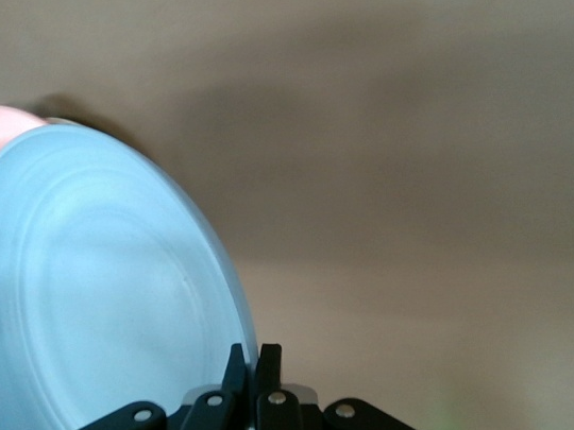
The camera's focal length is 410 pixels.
**How far is point (216, 34) from where the picture was taken, in meters? Reply in plain English.**
The estimated depth of point (216, 34) from the camera is 0.401 meters.

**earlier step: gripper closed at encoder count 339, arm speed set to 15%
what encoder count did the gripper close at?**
339 counts

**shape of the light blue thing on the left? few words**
round, like a disc

**Looking at this photo, what's the depth of the blue plate @ (100, 290), in meters? Reply in plain English.**
The image puts the blue plate @ (100, 290) at a depth of 0.216 meters.

**Please compute the straight-line distance between point (252, 380) and the blue plate @ (100, 290). In meters, please. Reply in plain English.**
The estimated distance from the blue plate @ (100, 290) to point (252, 380) is 0.116 meters.

**How far apart are point (371, 330) and point (216, 34) in real space, point to point, in meters? Reply in plain English.**
Going straight from point (371, 330) to point (216, 34) covers 0.380 meters.

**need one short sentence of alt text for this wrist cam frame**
A black gripper at the edge of a light blue plate, with a bit of something pink behind it.

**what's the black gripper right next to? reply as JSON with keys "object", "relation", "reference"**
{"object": "black gripper", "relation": "next to", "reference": "light blue plate"}

